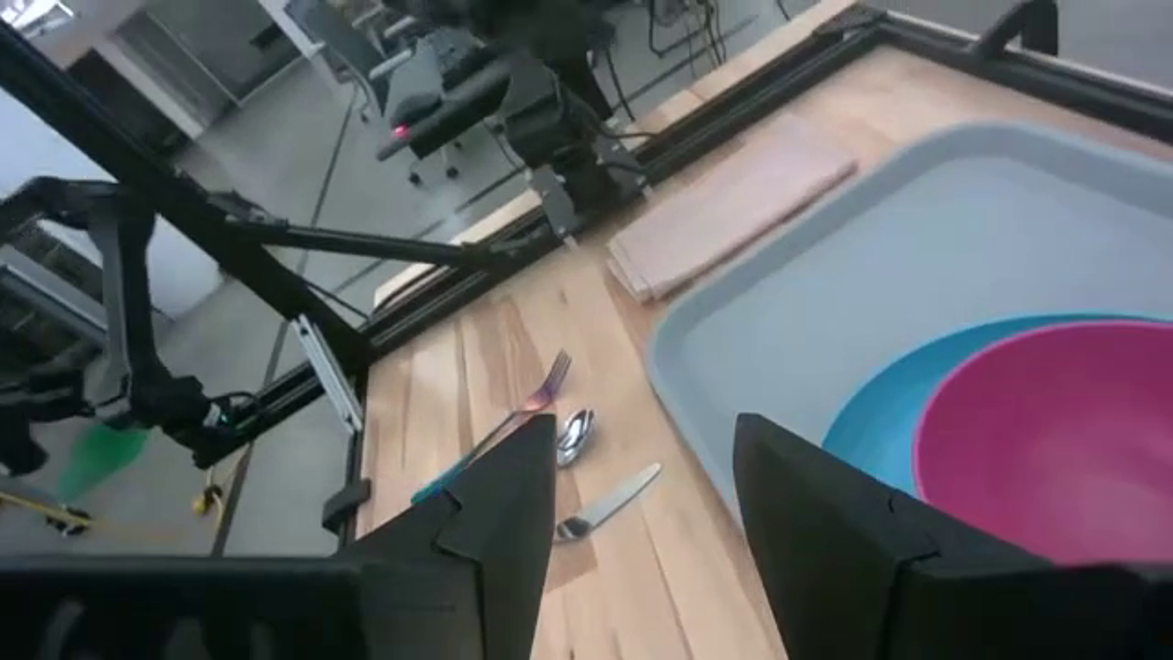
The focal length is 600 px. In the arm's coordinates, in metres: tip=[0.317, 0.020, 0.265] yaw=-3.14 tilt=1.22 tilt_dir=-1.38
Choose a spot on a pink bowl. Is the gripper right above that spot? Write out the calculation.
Pink bowl: pixel (1045, 431)
Going straight down, the gripper lands: below the picture
Offset right in the picture ≈ 0.128 m
Offset up in the picture ≈ 0.121 m
Picture right, in the arm's axes = (cos(yaw), sin(yaw)) = (cos(-3.14), sin(-3.14)) = (-1.000, -0.002)
Picture up, in the arm's axes = (-sin(yaw), cos(yaw)) = (0.002, -1.000)
Move = offset right × picture right + offset up × picture up = 0.128 × (-1.000, -0.002) + 0.121 × (0.002, -1.000) = (-0.128, -0.121) m
Goal = tip + move = (0.317, 0.020) + (-0.128, -0.121) = (0.189, -0.101) m
Distance to move = √((-0.128)² + (-0.121)²) = 0.176 m
Lined up (within 0.02 m)? 0.176 ≥ 0.02, so no
